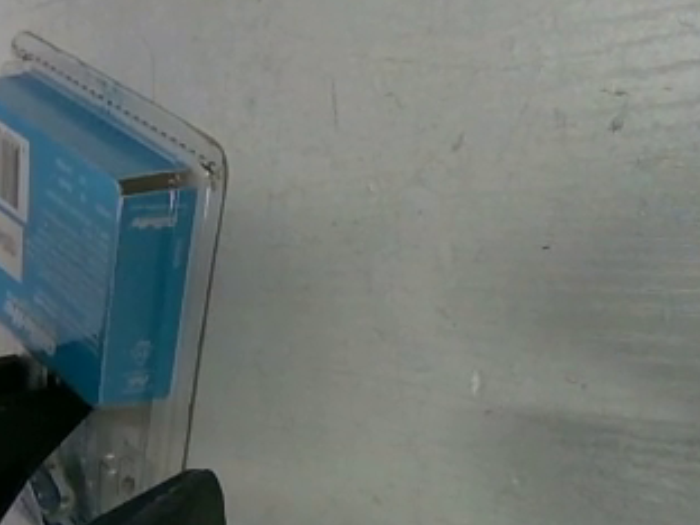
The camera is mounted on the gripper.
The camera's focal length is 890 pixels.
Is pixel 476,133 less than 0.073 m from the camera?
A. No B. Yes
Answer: A.
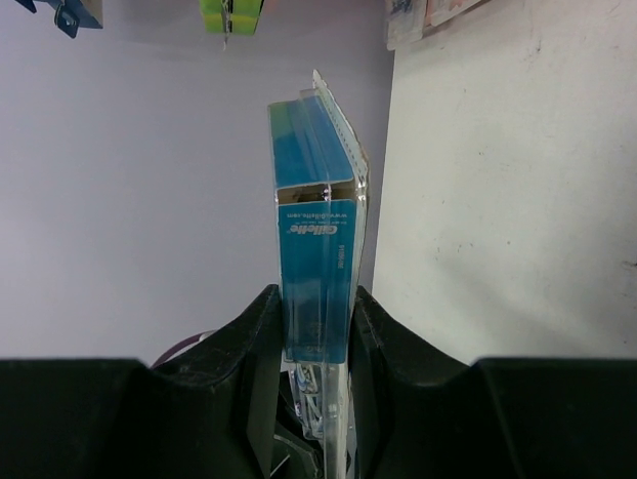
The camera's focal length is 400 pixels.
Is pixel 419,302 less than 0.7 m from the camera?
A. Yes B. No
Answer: A.
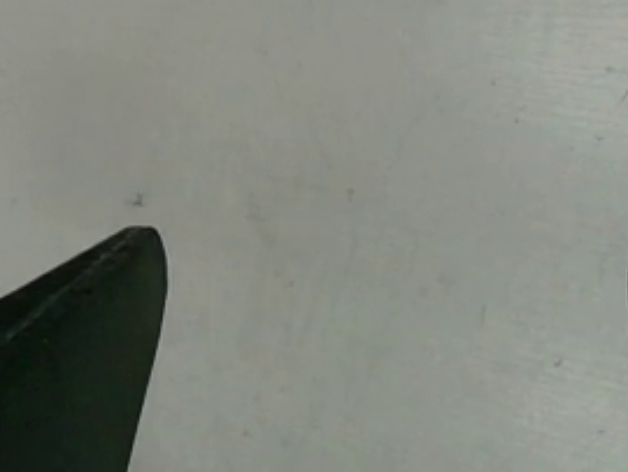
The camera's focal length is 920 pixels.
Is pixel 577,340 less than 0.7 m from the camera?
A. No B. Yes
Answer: B.
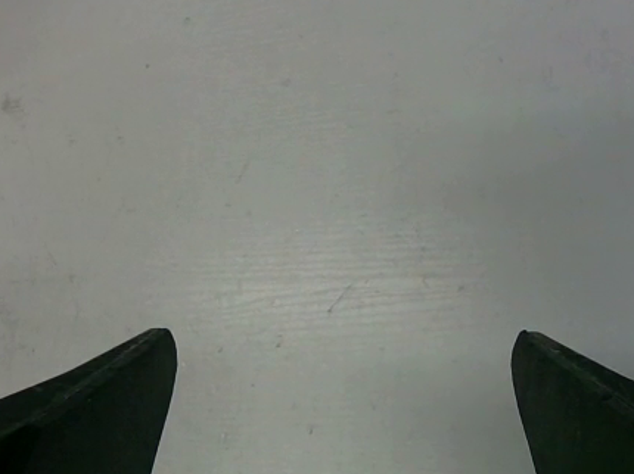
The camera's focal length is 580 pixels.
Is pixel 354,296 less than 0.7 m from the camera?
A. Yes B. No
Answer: A.
